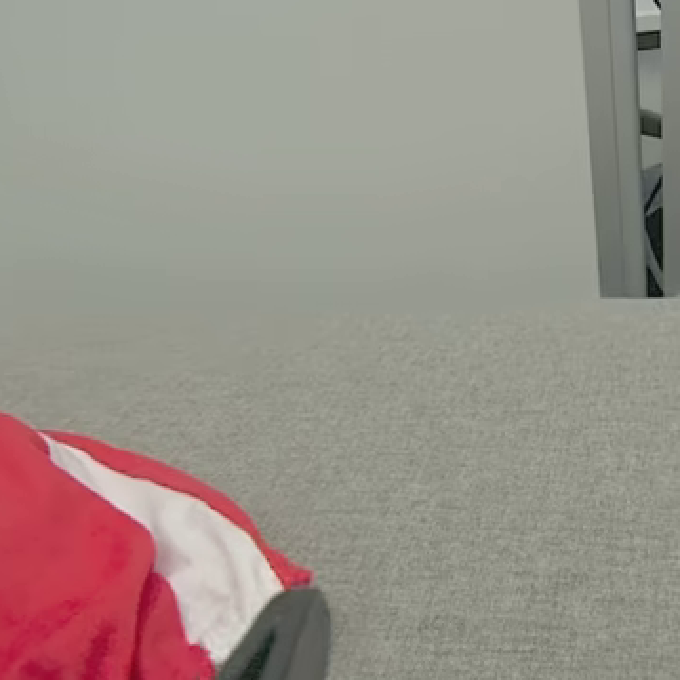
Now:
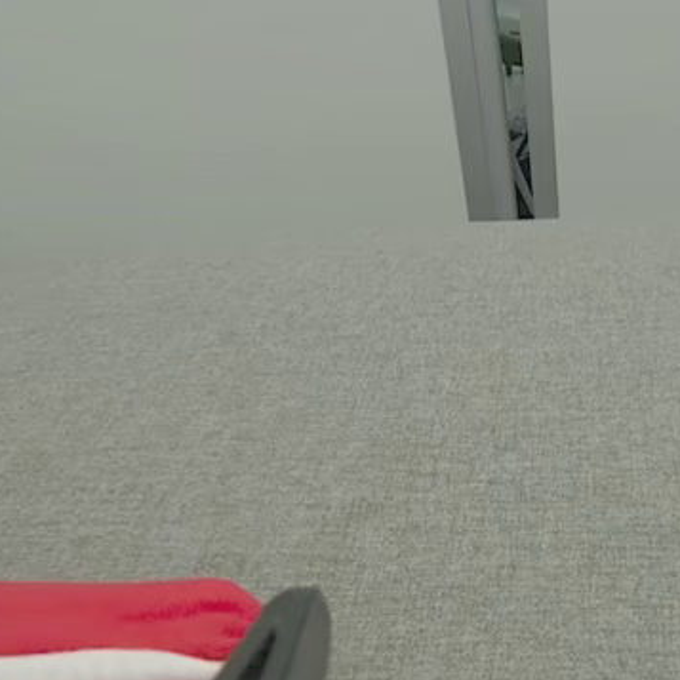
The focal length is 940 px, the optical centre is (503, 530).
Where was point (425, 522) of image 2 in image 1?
[628, 595]
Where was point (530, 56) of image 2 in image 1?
[669, 129]
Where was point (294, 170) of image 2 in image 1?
[437, 238]
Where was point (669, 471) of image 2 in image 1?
out of view
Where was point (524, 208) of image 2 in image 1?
[654, 283]
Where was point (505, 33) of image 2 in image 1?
[645, 106]
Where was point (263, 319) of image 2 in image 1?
[449, 391]
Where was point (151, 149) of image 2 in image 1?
[305, 216]
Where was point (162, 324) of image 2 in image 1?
[356, 394]
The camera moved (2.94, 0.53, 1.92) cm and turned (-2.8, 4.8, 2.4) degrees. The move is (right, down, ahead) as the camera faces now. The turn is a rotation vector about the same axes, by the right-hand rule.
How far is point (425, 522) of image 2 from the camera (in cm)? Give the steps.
Match in image 1: (628, 595)
Lens distortion: small
Without the rotation = (628, 595) rotated by (2.8, -4.8, -2.4) degrees = (550, 545)
Disparity in x = 550 - 425 = 125 px
Pixels from centre = 550 - 503 = 47 px
Depth = (focal length · move right - pixels from centre · move ahead) / disparity = (940 · 2.94 - 47 · 1.92) / 125 = (2763.6 - 90.24) / 125 = 2673.36 / 125 = 21.4 cm
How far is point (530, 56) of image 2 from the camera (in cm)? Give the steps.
Match in image 1: (669, 129)
Lens distortion: small
Without the rotation = (669, 129) rotated by (2.8, -4.8, -2.4) degrees = (574, 73)
Disparity in x = 574 - 530 = 44 px
Pixels from centre = 574 - 503 = 71 px
Depth = (focal length · move right - pixels from centre · move ahead) / disparity = (940 · 2.94 - 71 · 1.92) / 44 = (2763.6 - 136.32) / 44 = 2627.28 / 44 = 59.7 cm
